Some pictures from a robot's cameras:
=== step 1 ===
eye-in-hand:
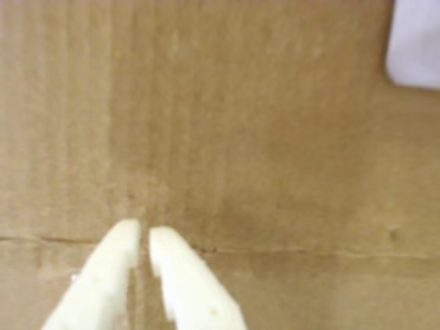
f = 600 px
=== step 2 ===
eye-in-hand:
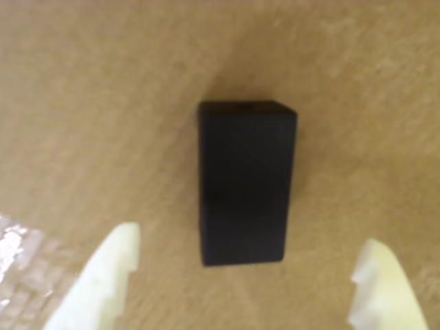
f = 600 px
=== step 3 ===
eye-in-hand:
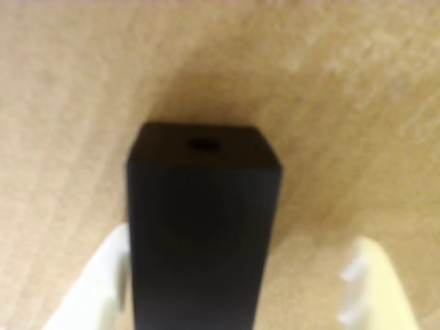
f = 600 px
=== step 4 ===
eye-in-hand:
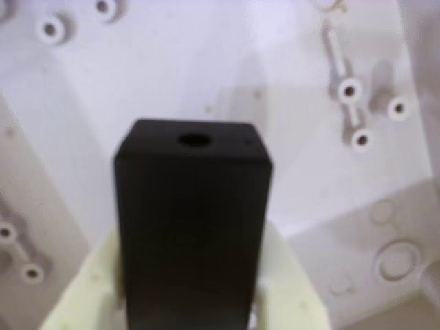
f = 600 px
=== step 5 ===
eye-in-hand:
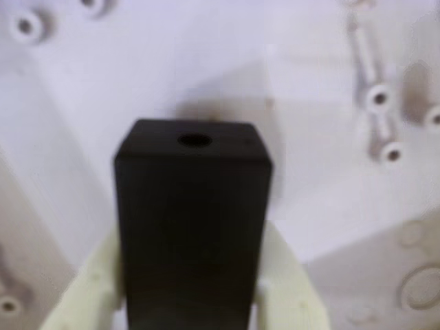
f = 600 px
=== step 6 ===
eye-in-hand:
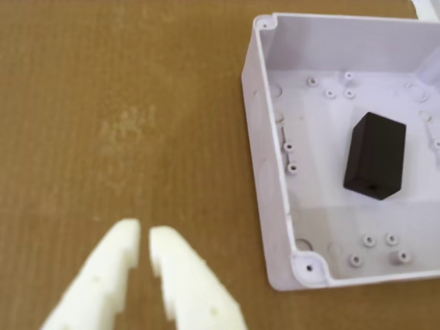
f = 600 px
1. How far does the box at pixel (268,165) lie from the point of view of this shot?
23.6 cm
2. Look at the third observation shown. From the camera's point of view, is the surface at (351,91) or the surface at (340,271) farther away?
the surface at (340,271)
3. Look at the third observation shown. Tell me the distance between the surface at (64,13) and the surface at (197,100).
2.6 cm
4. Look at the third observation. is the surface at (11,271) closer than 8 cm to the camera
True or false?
false
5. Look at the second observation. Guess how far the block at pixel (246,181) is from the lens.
15.0 cm
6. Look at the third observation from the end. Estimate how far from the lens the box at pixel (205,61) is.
11.2 cm
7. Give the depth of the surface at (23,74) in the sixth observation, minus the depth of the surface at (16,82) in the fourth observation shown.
15.5 cm
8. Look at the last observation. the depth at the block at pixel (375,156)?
25.2 cm
